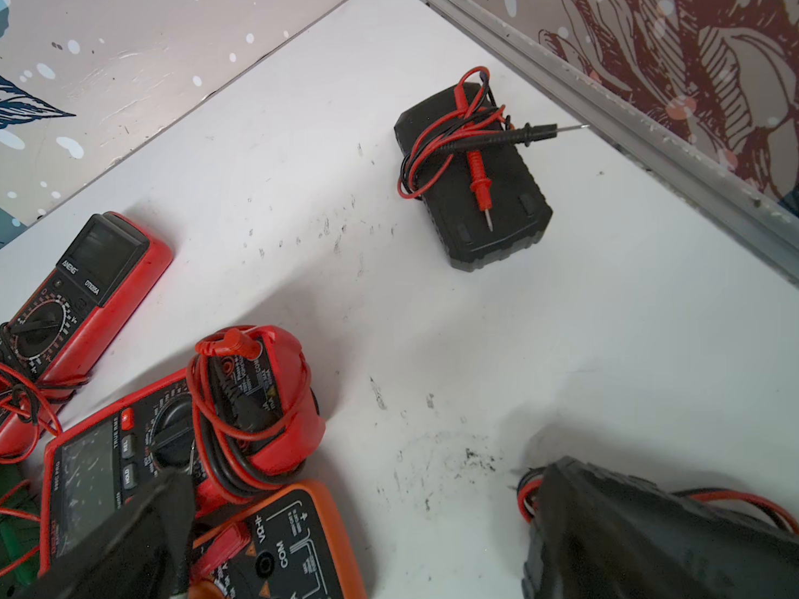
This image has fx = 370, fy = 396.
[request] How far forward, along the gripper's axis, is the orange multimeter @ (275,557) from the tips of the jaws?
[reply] 1.7 inches
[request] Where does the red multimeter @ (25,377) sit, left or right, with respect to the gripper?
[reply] left
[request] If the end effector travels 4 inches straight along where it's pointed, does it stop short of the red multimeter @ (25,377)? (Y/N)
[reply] Y
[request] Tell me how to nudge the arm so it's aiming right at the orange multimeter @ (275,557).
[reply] left 1.8 inches, down 4.4 inches
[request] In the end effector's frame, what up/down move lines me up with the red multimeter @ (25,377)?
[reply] down 3.3 inches
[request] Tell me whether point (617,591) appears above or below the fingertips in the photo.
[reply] below
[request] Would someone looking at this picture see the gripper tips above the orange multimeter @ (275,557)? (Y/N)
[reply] Y
